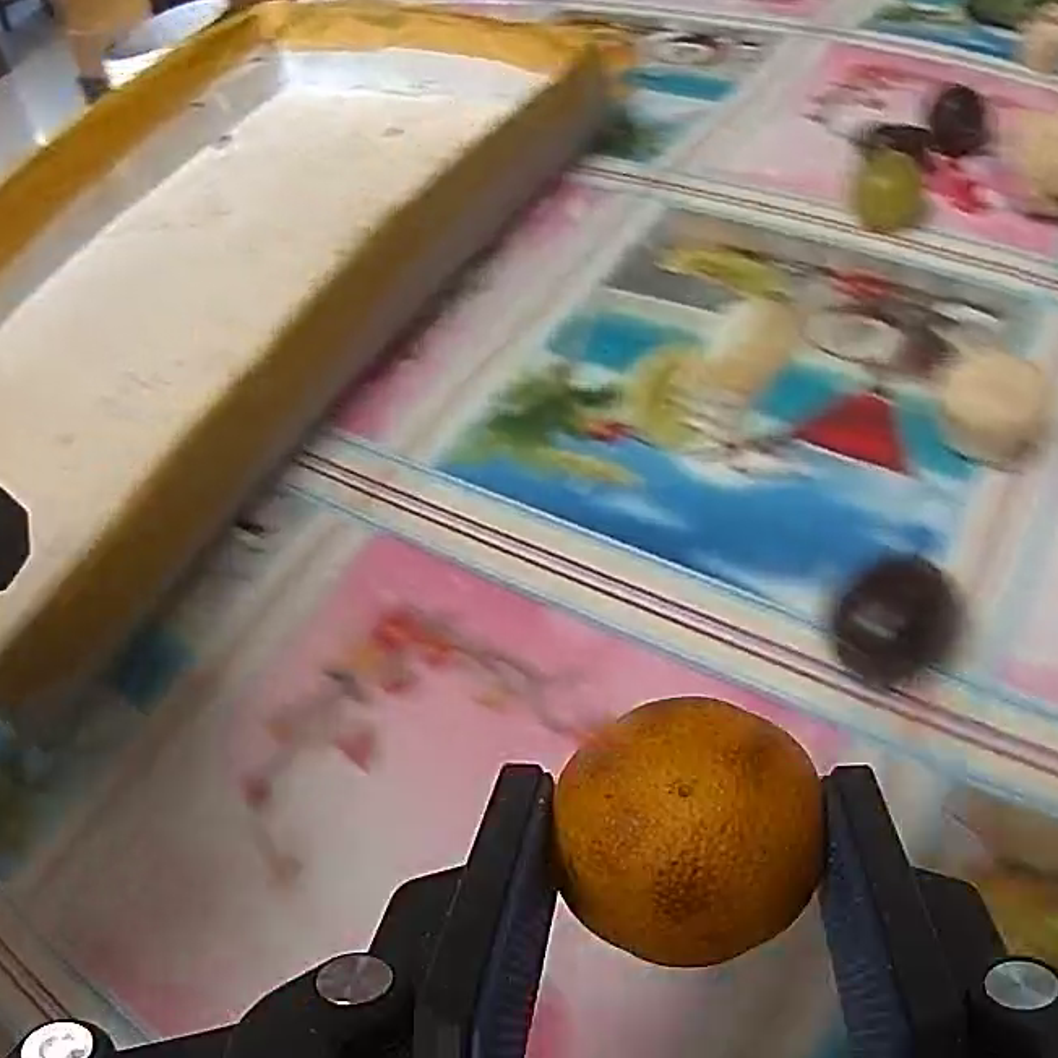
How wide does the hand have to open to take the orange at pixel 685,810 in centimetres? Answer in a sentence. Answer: It's about 2.9 cm across.
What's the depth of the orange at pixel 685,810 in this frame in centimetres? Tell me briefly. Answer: 10.1 cm, roughly.
